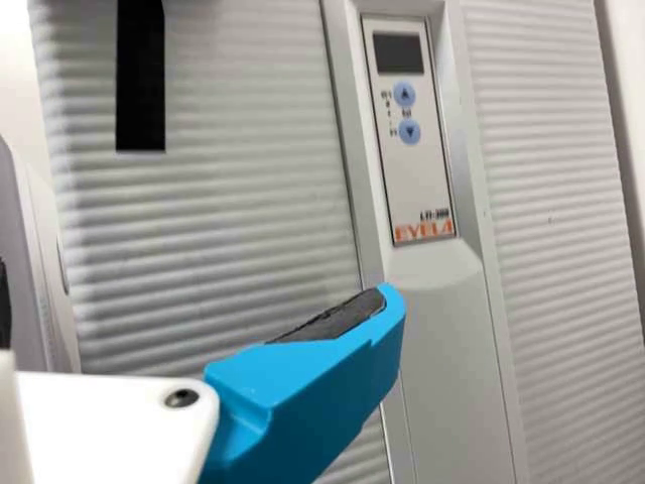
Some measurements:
Input: Estimate depth: the ridged door located at column 231, row 231. (in cm) Leave out the unit.
Output: 18.7
Input: Q: distance between the control panel located at column 419, row 130 and the ridged door located at column 231, row 231 (cm)? Leave out the unit.
Output: 10.4
Input: Is pixel column 85, row 114 farther from the camera than the control panel located at column 419, row 130, or is it the other way around?
Output: control panel located at column 419, row 130
Input: How far does pixel column 493, row 166 lie from the point of view of this shot (cm)? Leave out the unit.
Output: 22.9
